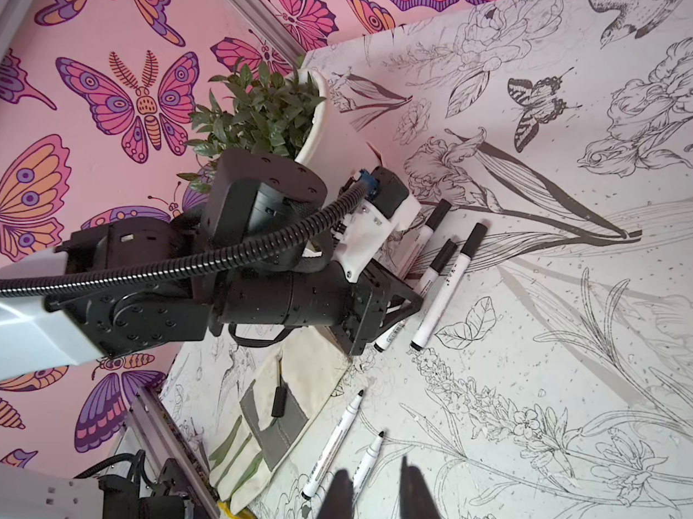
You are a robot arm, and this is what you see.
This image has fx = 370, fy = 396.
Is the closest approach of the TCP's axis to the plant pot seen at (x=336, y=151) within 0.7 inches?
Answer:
no
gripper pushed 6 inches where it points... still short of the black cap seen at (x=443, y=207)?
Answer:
yes
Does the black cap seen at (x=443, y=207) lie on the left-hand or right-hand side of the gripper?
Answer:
right
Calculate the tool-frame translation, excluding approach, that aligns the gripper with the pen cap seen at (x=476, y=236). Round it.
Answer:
right: 4 inches / down: 2 inches
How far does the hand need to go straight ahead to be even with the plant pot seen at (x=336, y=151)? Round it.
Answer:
15 inches
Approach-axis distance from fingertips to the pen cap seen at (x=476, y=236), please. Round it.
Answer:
12 inches
